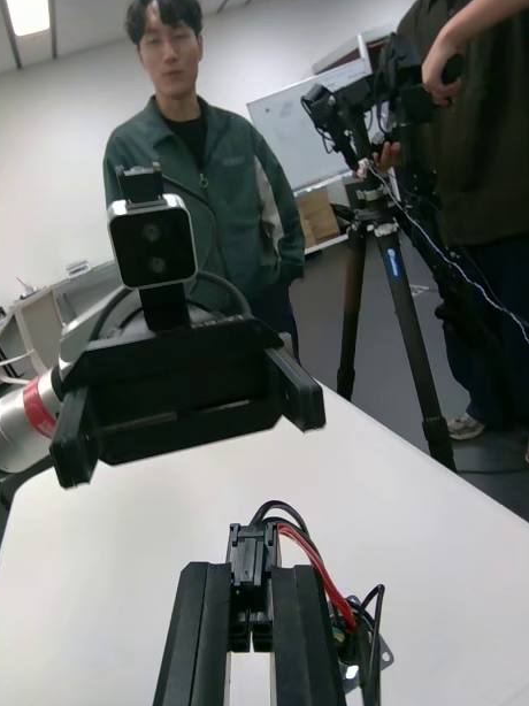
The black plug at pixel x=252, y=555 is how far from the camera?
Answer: 0.094 m.
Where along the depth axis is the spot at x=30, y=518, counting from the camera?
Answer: 0.902 m.
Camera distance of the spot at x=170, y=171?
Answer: 1.074 m.
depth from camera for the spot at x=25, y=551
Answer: 0.806 m.
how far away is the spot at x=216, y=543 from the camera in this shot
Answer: 0.666 m.
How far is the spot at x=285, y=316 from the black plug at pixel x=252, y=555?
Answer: 1.243 m.
